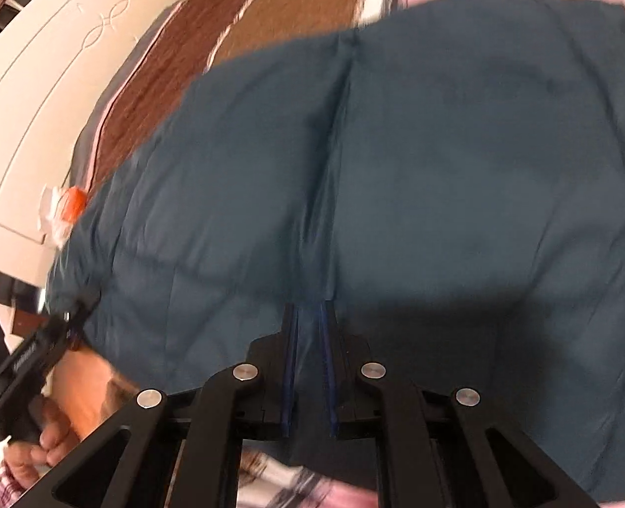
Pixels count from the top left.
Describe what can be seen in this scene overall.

A large piece of dark blue-teal fabric with creases fills most of the view, lying over striped and plaid cloth. Black gripper jaws reach in from the bottom, and a person's hand is near another black tool at the left. A cream panel with a curved decorative pattern is in the upper left corner.

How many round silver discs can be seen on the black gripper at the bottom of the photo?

There are four round silver discs.

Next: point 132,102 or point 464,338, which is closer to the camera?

Point 464,338.

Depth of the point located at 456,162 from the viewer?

5.4 inches.

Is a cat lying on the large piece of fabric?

No, there is no cat.

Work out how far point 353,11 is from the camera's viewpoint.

11.7 inches.

